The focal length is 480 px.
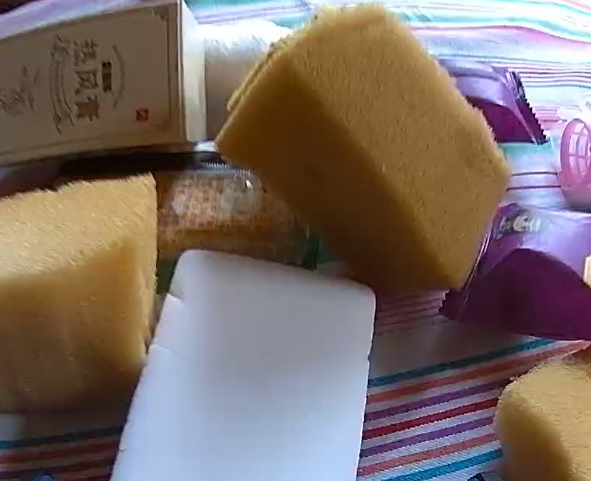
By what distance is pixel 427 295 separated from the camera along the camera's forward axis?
0.153m

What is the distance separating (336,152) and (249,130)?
2.3 cm

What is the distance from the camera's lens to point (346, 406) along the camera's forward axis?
0.382 feet

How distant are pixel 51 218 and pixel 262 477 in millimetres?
83

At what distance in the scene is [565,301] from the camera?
122 millimetres

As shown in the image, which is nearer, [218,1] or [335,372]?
[335,372]

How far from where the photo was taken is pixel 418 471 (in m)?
0.117

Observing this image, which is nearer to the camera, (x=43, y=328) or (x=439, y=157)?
(x=43, y=328)

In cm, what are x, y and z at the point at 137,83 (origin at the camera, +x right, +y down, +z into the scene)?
(-5.1, -5.4, 14.8)

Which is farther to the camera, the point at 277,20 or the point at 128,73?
the point at 277,20

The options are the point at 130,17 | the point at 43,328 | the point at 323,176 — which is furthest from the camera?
the point at 130,17

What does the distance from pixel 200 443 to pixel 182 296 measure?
0.042 meters

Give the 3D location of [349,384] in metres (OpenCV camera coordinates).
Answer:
(0.014, 0.037, 0.120)

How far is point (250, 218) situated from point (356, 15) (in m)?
0.072

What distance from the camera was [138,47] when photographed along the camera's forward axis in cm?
14.6

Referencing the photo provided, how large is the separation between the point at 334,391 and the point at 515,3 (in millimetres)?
349

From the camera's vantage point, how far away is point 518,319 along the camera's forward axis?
13.1 cm

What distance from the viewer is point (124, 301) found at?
4.40 inches

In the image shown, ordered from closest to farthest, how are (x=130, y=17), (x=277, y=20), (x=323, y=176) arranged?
1. (x=323, y=176)
2. (x=130, y=17)
3. (x=277, y=20)

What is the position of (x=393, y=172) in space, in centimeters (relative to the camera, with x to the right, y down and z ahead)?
(2.5, -1.8, 12.0)

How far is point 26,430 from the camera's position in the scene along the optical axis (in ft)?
0.402

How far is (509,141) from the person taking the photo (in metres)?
0.193

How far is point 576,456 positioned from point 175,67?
16.0 centimetres
